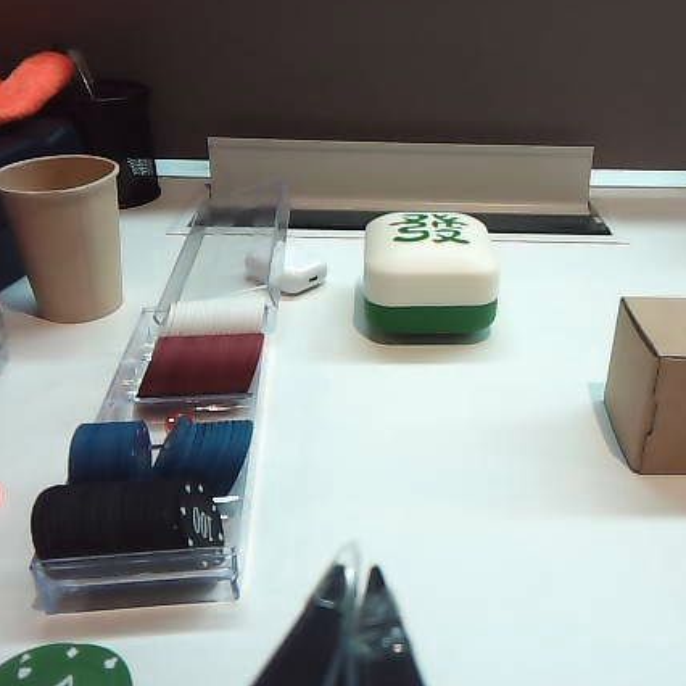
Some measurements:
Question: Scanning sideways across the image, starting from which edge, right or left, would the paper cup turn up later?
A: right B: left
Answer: A

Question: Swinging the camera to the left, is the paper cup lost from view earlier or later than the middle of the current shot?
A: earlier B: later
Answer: B

